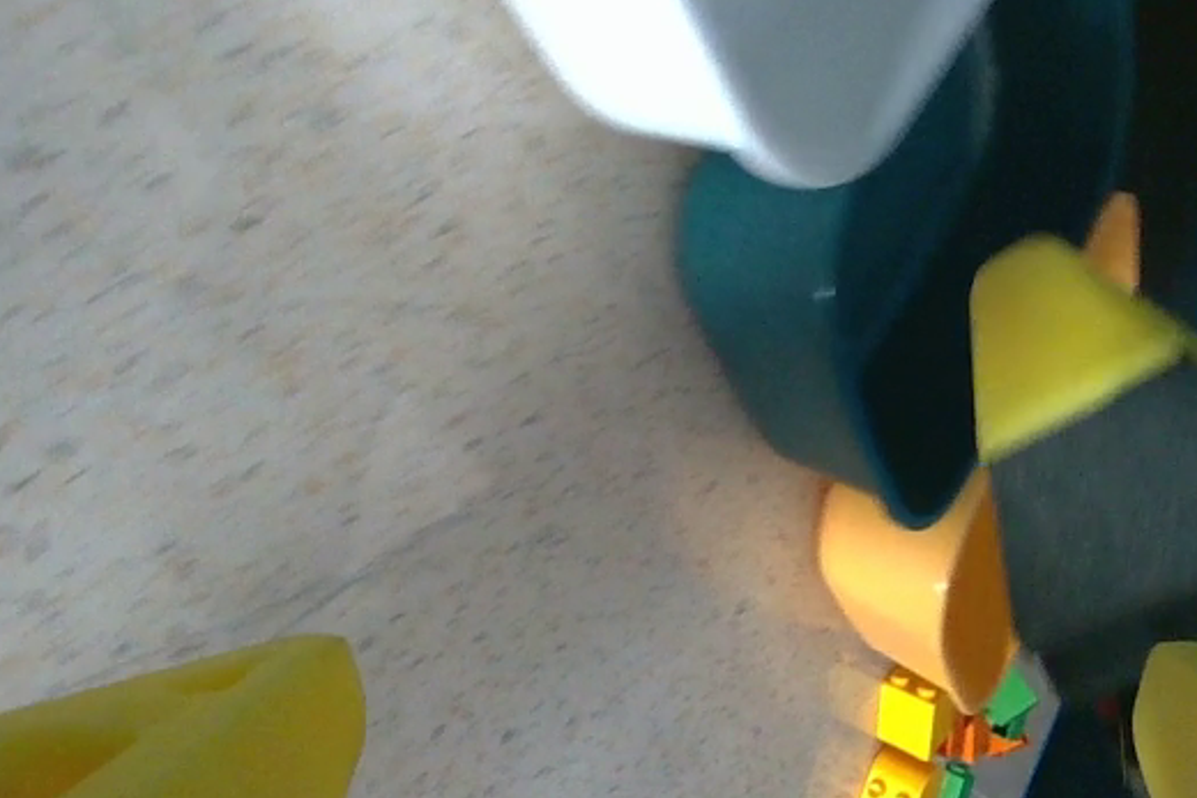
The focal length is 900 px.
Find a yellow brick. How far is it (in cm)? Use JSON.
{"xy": [915, 711], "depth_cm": 48.4}
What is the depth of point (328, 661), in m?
0.088
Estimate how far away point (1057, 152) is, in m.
0.414
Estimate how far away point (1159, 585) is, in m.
0.140
